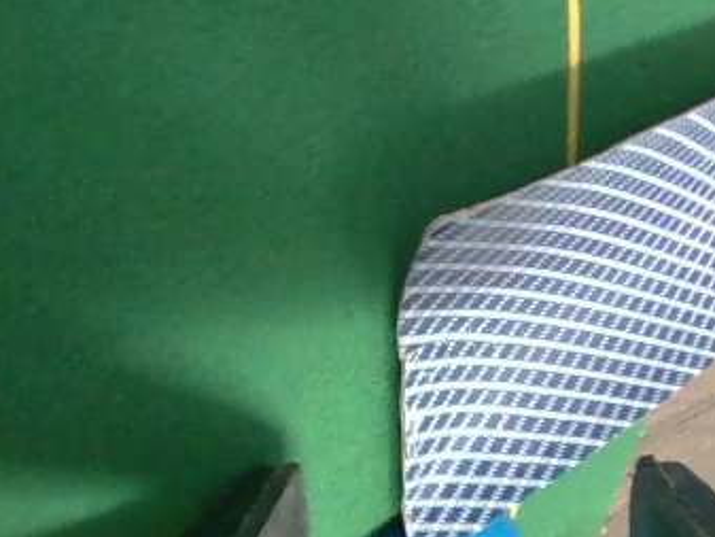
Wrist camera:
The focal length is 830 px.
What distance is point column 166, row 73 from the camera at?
~0.066m.
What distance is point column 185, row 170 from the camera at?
~0.072m.
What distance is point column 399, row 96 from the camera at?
~0.081m.
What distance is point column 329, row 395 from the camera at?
~0.098m.
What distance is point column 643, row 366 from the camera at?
~0.126m.
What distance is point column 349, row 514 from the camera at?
~0.113m.
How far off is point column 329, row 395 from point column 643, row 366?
~0.055m.
